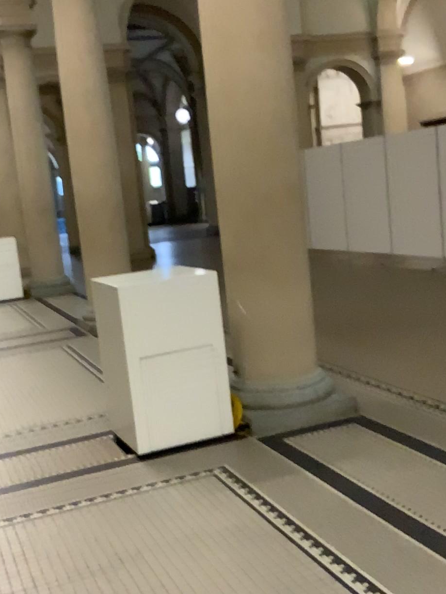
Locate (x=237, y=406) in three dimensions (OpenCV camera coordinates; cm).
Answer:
(9, 66, 473)

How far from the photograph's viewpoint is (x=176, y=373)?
4.43 metres

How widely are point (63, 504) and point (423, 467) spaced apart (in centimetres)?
179

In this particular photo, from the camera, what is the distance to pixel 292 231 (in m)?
4.74

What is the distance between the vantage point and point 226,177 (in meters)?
4.61

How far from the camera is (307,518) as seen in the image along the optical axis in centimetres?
340

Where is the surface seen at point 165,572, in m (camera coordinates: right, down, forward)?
(-0.23, 1.08, 3.04)

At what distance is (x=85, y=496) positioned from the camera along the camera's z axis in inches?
153

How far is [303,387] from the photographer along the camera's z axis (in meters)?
4.82

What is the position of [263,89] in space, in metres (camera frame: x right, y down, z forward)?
(0.23, -1.19, 4.49)

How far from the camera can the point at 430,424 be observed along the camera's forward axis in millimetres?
4427

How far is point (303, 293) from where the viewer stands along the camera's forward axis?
482 cm

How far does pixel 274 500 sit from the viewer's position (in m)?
3.62
